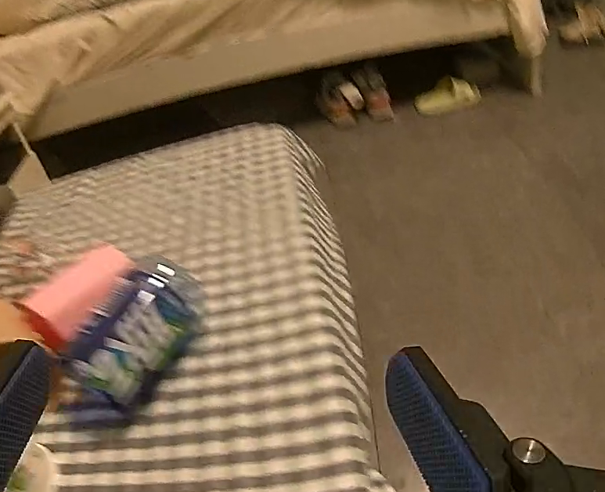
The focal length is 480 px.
In camera coordinates, the white cup at (29, 482) has a depth of 0.28 metres.
Depth-wise, of point (56, 218) and point (154, 460), the nearer is point (154, 460).
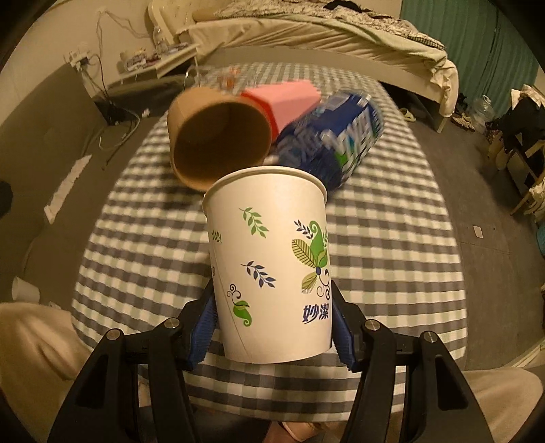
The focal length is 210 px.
In camera coordinates, the white paper cup at (273, 266) has a depth of 0.08 metres.
Depth-wise, of the pink box at (286, 99) and point (361, 350), the nearer is point (361, 350).
